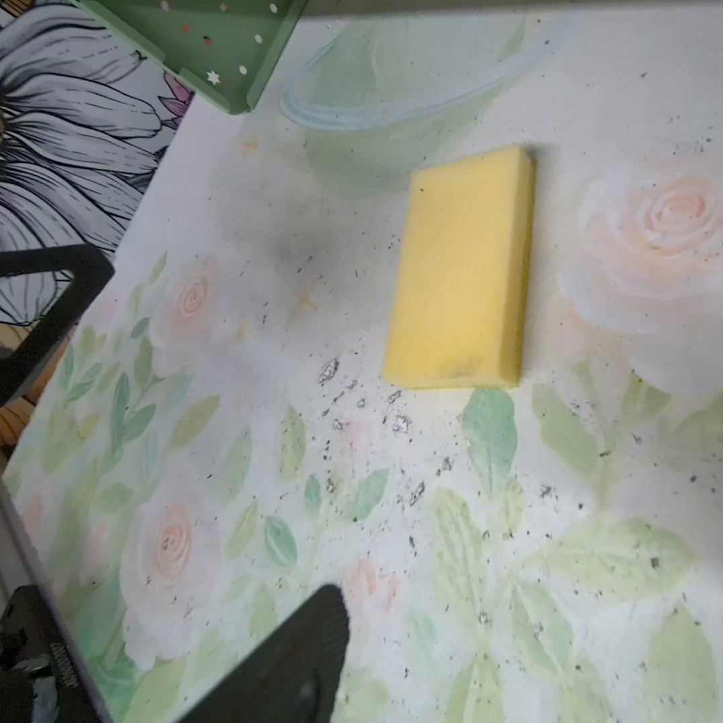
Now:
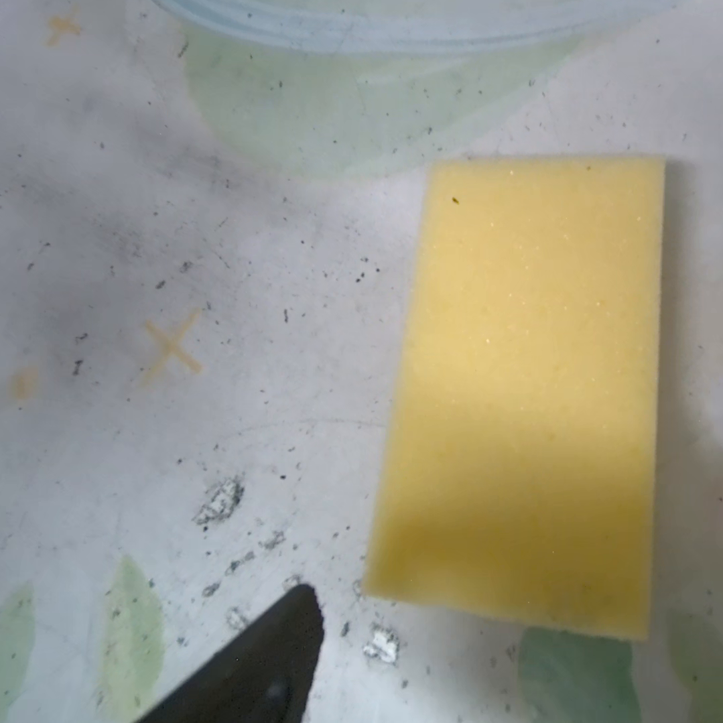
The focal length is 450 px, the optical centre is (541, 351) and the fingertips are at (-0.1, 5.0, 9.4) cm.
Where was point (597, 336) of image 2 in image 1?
[484, 242]
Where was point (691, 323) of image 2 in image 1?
[551, 234]
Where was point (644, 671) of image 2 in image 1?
[519, 415]
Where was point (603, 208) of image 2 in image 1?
[488, 177]
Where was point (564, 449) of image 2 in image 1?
[466, 299]
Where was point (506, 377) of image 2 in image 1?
[442, 271]
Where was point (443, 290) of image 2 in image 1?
[417, 236]
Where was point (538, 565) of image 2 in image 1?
[451, 351]
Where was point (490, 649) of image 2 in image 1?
[449, 418]
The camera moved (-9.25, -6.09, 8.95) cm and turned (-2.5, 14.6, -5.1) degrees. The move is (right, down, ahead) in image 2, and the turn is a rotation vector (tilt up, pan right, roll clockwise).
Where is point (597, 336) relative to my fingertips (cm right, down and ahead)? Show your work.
Same point in image 1: (484, 242)
Lens distortion: small
Without the rotation = (484, 242) rotated by (2.5, -14.6, 5.1) degrees = (371, 203)
Shift in x = 371 - 597 = -226 px
Pixels from centre = 371 - 541 = -170 px
Depth = (focal length * move right - pixels from centre * move ahead) / shift = (450 * (-9.25) - (-170) * 8.95) / (-226) = (-4162.5 - (-1521.5)) / (-226) = -2641 / (-226) = 11.7 cm
Right of the camera = (x - centre x) * depth / focal length = (597 - 541) * 11.7 / 450 = 1.5 cm
Down from the camera = (y - centre y) * depth / focal length = (336 - 351) * 11.7 / 450 = -0.4 cm
From the fingertips = (right, down, depth) - fingertips = (1.5, -0.4, 11.7) - (-0.1, 5.0, 9.4) = (1.6, -5.4, 2.3) cm
Between the fingers? no
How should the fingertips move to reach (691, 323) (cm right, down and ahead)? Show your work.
Same point in image 1: (551, 234)
Lens distortion: small
Without the rotation = (551, 234) rotated by (2.5, -14.6, 5.1) degrees = (446, 206)
Shift in x = 446 - 691 = -245 px
Pixels from centre = 446 - 541 = -95 px
Depth = (focal length * move right - pixels from centre * move ahead) / shift = (450 * (-9.25) - (-95) * 8.95) / (-245) = (-4162.5 - (-850.25)) / (-245) = -3312.25 / (-245) = 13.5 cm
Right of the camera = (x - centre x) * depth / focal length = (691 - 541) * 13.5 / 450 = 4.5 cm
Down from the camera = (y - centre y) * depth / focal length = (323 - 351) * 13.5 / 450 = -0.8 cm
From the fingertips = (right, down, depth) - fingertips = (4.5, -0.8, 13.5) - (-0.1, 5.0, 9.4) = (4.6, -5.8, 4.1) cm
Between the fingers? no
